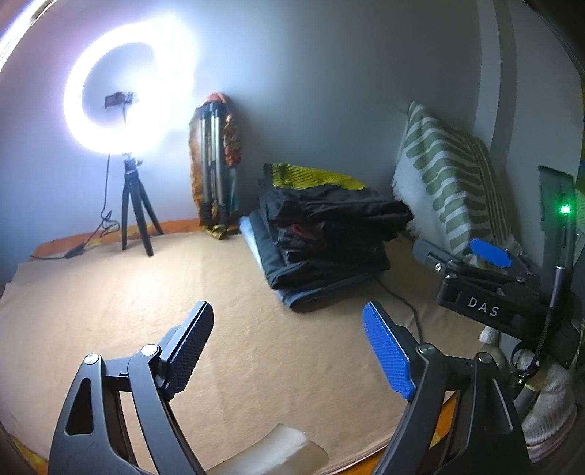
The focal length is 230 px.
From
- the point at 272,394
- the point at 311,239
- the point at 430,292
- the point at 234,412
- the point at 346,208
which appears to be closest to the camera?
the point at 234,412

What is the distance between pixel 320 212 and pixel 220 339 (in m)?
0.229

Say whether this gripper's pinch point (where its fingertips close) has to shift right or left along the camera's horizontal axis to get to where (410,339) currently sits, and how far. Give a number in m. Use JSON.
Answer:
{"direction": "right", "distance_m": 0.051}

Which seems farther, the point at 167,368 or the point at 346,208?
the point at 346,208

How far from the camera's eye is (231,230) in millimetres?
529

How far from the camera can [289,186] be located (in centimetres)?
42.7

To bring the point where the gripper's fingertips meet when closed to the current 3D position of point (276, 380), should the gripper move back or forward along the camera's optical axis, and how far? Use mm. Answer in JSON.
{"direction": "forward", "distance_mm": 118}

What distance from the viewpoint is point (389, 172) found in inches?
26.74

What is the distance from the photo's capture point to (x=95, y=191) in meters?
0.418

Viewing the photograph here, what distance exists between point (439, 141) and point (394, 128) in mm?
154

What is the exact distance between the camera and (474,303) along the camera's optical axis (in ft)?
0.335

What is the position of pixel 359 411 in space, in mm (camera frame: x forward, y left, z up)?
(212, -91, -213)

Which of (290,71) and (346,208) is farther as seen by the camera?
(290,71)

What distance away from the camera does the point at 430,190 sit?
554 mm

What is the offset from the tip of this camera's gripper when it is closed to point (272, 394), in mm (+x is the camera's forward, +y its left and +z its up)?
(100, 18, -152)

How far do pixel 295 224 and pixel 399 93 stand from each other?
585mm

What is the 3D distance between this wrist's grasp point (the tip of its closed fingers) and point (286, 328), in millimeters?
212

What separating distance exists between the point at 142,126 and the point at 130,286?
35.2cm

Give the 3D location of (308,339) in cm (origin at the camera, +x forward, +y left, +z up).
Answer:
(30.6, -3.1, -14.1)

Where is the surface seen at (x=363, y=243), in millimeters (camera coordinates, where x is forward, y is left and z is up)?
(359, -128, -1)

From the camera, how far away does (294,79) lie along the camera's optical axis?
445 millimetres

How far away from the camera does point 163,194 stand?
0.498 metres

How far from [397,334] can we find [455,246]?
58.1 cm

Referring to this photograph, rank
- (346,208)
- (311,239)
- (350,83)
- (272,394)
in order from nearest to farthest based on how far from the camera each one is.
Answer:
(272,394), (346,208), (311,239), (350,83)

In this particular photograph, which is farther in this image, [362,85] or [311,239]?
[362,85]

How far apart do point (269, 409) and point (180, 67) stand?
0.638 meters

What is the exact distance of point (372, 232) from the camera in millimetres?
332
